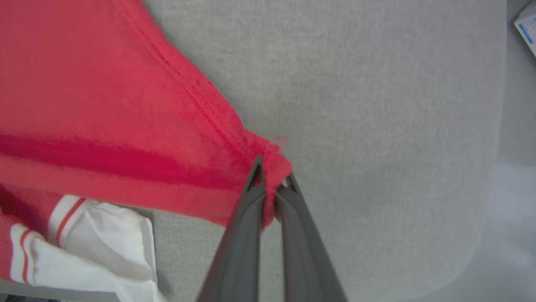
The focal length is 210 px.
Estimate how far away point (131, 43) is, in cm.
15.0
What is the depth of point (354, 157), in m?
0.172
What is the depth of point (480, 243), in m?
0.197
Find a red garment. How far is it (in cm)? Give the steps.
Pixel: (123, 133)
Edges: (123, 203), (156, 26)
Apparent span = √((156 − 123)² + (203 − 26)²) = 180 px
Actual span ≈ 13.7 cm
Depth = focal length × actual span ÷ apparent span = 210 × 13.7 ÷ 180 = 16.0 cm
